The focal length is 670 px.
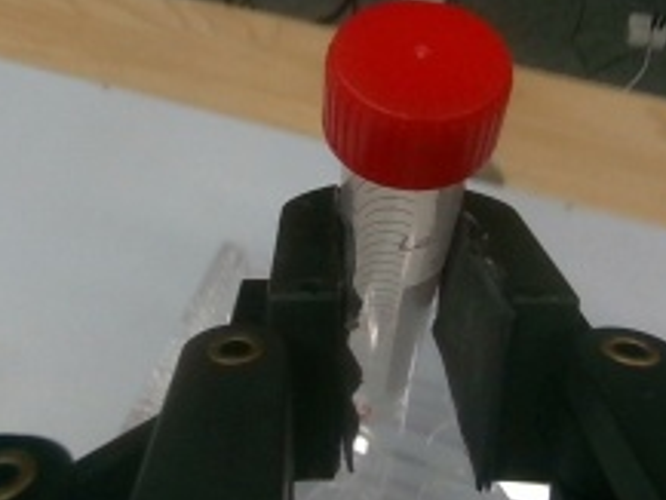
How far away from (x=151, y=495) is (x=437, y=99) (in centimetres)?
4.1

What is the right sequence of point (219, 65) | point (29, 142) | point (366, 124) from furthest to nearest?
point (219, 65) > point (29, 142) > point (366, 124)

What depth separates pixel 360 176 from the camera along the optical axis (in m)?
0.068

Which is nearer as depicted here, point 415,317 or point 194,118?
point 415,317

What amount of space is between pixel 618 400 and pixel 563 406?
0.044 ft

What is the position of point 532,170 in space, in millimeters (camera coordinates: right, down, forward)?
(87, -35, 289)

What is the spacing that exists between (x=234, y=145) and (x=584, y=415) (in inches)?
8.68

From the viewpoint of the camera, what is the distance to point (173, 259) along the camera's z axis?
23.8 cm

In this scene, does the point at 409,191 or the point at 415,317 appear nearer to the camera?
the point at 409,191

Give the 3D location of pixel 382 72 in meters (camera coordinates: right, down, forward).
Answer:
(0.005, -0.017, 0.063)

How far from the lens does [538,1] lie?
4.450 ft

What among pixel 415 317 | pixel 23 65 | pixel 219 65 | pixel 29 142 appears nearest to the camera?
pixel 415 317

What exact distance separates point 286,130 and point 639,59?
1154mm

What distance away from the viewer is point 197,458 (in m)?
0.056

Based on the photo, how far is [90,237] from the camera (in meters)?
0.244

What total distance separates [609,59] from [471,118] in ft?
4.381

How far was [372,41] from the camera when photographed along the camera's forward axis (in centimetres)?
6.5

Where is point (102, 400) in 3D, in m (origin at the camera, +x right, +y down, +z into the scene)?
(-0.071, 0.046, 0.208)

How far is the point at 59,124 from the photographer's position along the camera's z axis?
0.277 metres

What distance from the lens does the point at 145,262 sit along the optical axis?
23.7 cm

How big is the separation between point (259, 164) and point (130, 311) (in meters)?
0.077

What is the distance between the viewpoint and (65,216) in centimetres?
24.9
